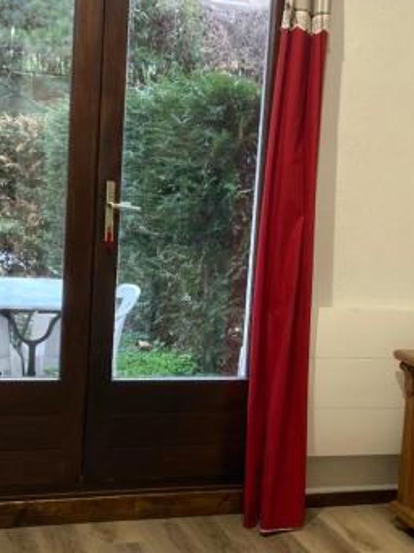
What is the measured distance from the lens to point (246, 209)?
385 cm

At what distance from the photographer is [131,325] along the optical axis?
12.3 ft

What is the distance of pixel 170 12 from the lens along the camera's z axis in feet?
12.1

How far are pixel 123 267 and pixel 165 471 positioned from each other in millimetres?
817

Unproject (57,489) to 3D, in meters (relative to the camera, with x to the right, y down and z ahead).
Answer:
(-0.57, 0.81, 3.69)

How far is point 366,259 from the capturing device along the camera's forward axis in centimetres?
397

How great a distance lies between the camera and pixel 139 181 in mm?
3693

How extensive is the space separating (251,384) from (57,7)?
5.05 ft

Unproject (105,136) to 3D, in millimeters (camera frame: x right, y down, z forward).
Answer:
(-363, -504, 3611)

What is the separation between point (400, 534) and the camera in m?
3.73

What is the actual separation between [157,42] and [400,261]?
1305 millimetres

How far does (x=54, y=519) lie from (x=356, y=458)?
1.28m

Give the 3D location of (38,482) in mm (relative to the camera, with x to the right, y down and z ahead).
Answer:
(-633, 776, 3658)

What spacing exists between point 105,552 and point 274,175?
150 cm

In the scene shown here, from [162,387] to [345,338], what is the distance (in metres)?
0.76

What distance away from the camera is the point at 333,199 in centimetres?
390

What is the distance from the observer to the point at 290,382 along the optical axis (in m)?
3.71

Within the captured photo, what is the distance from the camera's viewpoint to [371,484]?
4.10 metres
